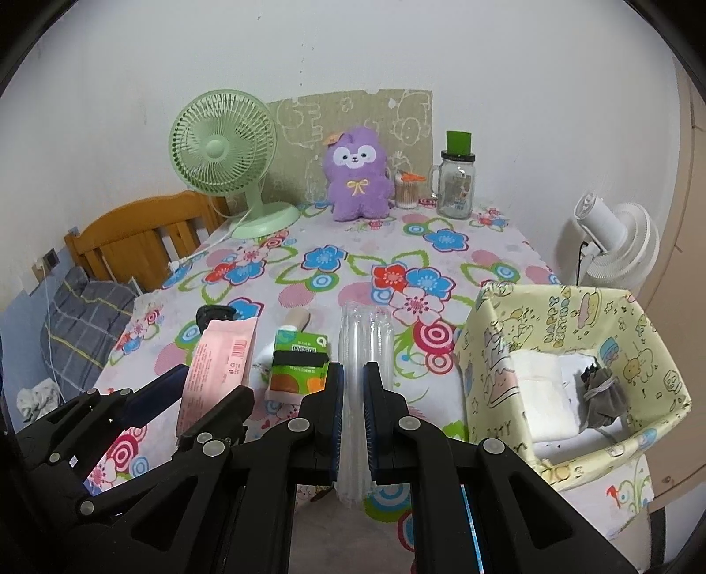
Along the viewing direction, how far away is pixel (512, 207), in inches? 24.9
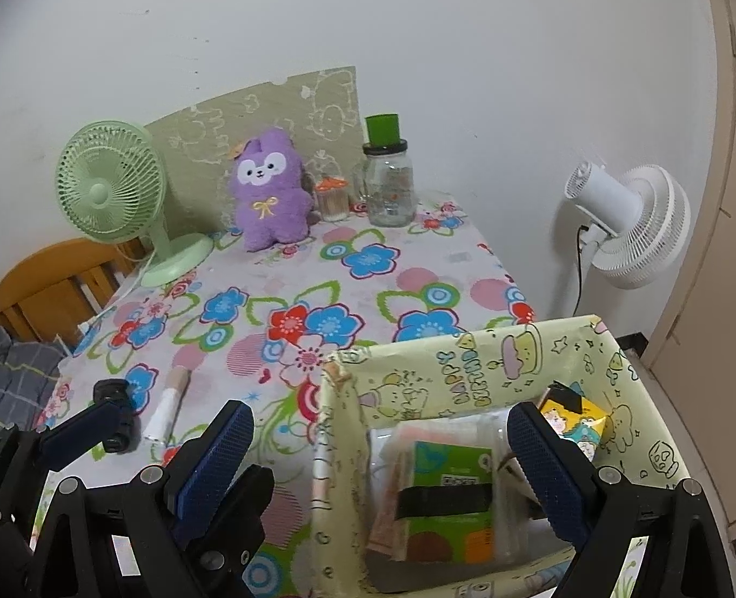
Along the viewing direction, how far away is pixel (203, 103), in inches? 20.4
